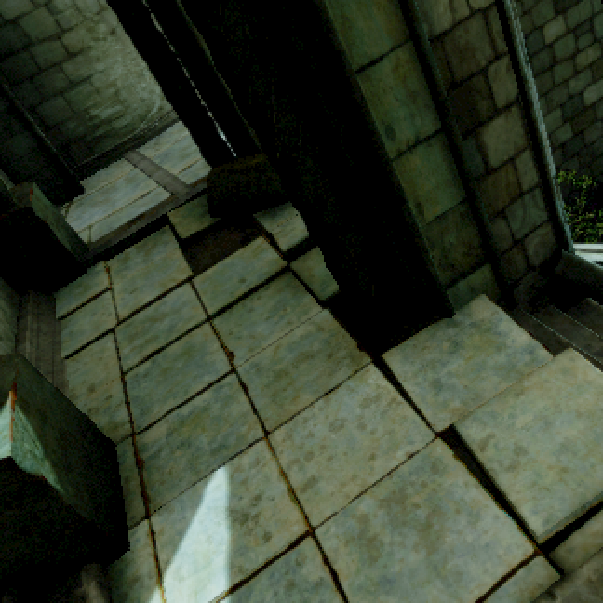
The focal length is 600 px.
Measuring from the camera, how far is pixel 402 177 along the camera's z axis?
3.22m

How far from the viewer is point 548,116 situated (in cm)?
818

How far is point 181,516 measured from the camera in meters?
3.53

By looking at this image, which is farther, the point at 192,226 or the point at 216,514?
the point at 192,226

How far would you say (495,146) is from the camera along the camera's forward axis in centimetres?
341

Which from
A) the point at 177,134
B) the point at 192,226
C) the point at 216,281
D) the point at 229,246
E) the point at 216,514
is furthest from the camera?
the point at 177,134

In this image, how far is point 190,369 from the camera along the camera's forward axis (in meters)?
4.64

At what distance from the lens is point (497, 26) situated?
3.09 metres

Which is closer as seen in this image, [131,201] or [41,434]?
[41,434]

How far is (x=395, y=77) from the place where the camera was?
296cm

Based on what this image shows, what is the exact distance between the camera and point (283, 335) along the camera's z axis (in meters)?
4.41

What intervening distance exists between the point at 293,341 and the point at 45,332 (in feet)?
9.81

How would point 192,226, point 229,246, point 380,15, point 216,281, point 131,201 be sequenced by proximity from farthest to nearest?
point 131,201 → point 192,226 → point 229,246 → point 216,281 → point 380,15

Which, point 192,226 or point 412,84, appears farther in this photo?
point 192,226

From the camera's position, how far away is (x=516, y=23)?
3.31m

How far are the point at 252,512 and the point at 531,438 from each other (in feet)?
5.01

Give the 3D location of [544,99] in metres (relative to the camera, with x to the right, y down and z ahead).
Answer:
(3.50, -2.90, 8.05)

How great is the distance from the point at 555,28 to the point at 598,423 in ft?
22.6

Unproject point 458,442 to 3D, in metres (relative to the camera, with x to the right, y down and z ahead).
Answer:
(0.83, 0.73, 3.05)

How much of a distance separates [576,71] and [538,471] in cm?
736

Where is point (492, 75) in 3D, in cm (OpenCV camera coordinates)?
(109, -128, 320)

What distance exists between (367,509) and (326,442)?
1.84 ft

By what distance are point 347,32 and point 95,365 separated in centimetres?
368
